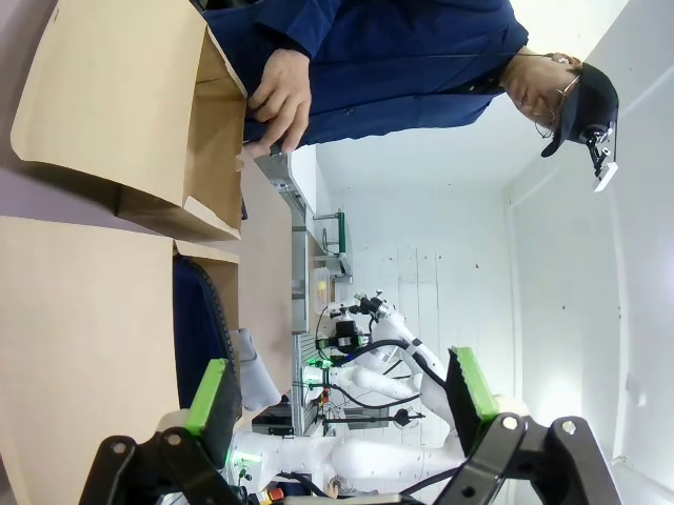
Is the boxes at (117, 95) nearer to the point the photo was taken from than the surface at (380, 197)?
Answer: Yes.
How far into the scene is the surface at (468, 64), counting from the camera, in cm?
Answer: Approx. 57.4 centimeters.
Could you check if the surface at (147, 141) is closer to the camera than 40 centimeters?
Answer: Yes.
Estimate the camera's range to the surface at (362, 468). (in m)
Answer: Approx. 0.874 meters.
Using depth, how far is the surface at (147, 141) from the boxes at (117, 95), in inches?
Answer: Approx. 2.1 inches.
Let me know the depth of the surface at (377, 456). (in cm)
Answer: Approx. 89.3 centimeters.
